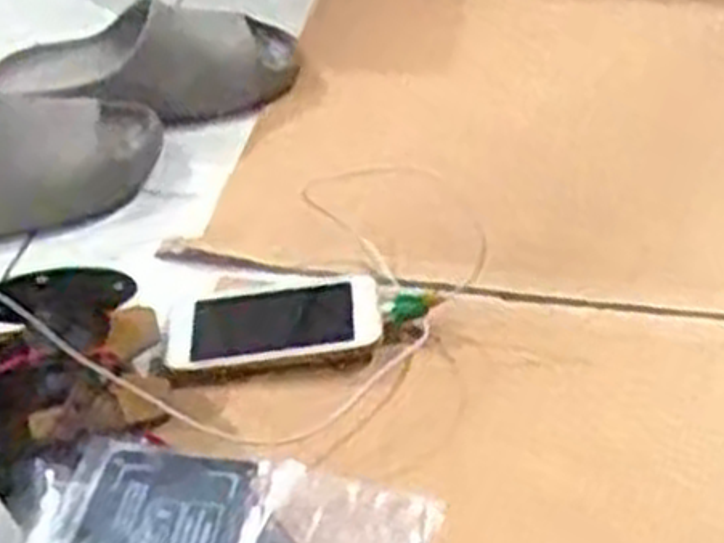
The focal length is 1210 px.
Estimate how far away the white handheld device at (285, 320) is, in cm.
92.2
